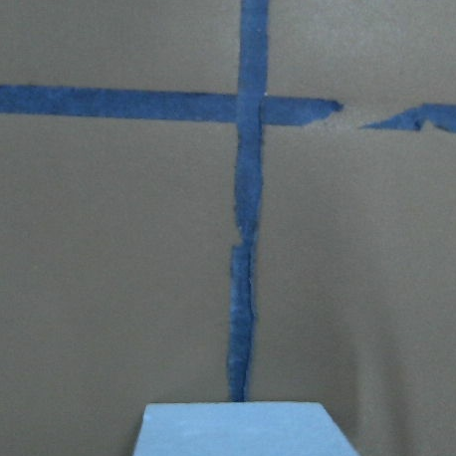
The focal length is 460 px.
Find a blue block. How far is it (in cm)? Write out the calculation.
Position in the image: (251, 439)
Opposite edges: (138, 439), (345, 439)
Size in pixels = 345 - 138 = 207 px
Physical size ≈ 5.8 cm
Distance from the camera = focal length · physical size / size in pixels = 460 · 5.8 / 207 = 12.9 cm
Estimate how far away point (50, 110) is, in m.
0.159
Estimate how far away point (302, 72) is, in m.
0.161
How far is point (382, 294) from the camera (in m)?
0.161
